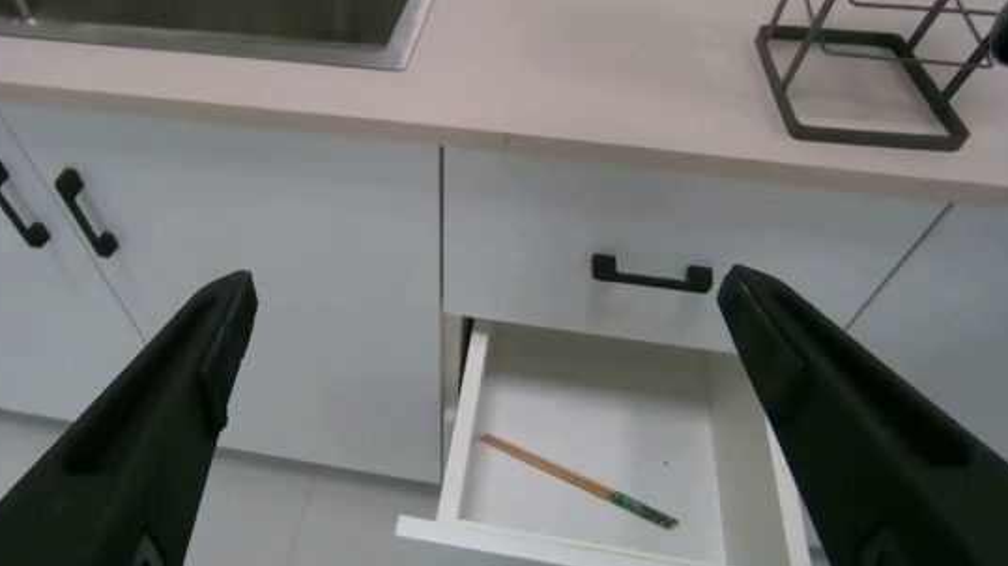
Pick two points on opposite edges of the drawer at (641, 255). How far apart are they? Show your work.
Physical size ≈ 37.0 cm
Edges: (446, 233), (881, 282)
Apparent size = √((881 - 446)² + (282 - 233)²) = 438 px
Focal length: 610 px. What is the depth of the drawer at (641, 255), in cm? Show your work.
Depth = focal length · physical size / apparent size = 610 · 37.0 / 438 = 51.5 cm
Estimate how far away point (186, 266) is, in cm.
63.7
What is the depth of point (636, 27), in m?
0.550
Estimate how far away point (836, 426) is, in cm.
9.3
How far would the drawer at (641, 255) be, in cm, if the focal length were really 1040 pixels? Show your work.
Depth = focal length · physical size / apparent size = 1040 · 37.0 / 438 = 87.9 cm
